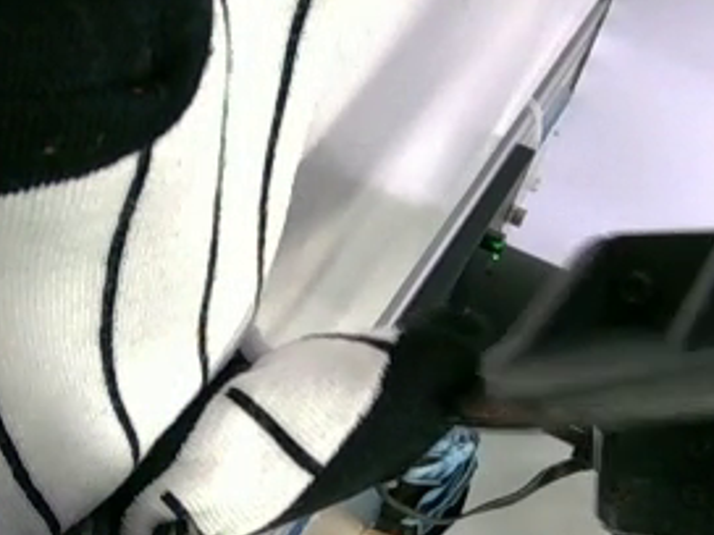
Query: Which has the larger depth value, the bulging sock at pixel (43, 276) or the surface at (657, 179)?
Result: The surface at (657, 179).
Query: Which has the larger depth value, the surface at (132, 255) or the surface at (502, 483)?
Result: The surface at (502, 483).
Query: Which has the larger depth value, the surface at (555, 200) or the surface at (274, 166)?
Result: The surface at (555, 200).
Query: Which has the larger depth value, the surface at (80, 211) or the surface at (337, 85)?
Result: The surface at (337, 85).
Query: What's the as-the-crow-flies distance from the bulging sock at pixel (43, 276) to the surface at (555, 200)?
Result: 72.4 cm.
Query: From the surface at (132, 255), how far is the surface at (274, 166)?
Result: 4.0 cm.
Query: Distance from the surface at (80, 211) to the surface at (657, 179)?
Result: 70.5 cm.
